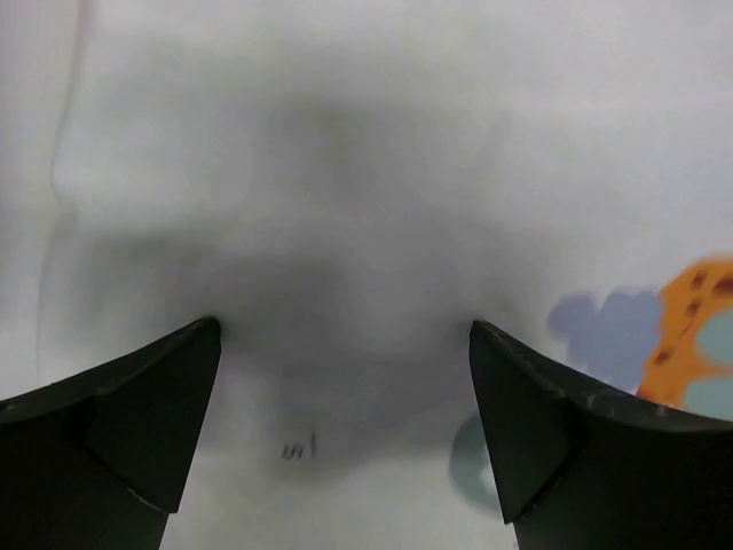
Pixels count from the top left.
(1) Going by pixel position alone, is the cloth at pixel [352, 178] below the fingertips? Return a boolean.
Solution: false
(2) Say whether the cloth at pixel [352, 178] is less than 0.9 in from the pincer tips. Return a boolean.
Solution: false
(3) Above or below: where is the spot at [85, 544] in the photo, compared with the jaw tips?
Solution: below
